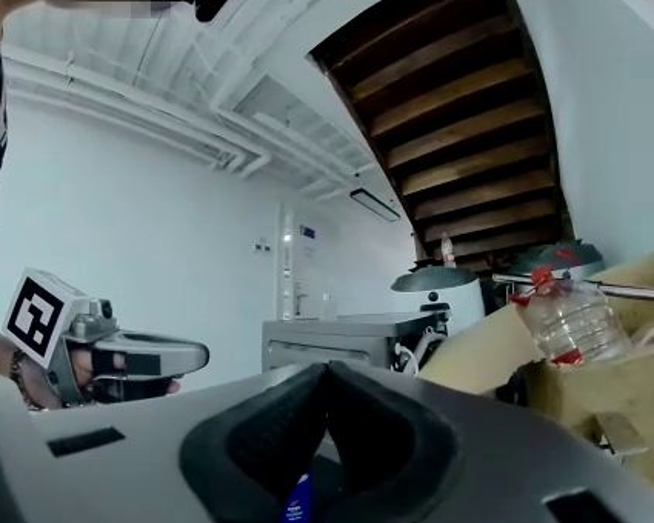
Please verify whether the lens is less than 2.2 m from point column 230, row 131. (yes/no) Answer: Yes.
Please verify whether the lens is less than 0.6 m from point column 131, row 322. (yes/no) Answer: No.
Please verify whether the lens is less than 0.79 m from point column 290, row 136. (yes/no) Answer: No.
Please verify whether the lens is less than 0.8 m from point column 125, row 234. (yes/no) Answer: No.
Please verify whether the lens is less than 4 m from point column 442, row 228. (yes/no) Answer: Yes.
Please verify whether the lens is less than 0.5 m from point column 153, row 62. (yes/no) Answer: No.
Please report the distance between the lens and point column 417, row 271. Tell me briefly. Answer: Seen from the camera, point column 417, row 271 lies at a depth of 1.26 m.
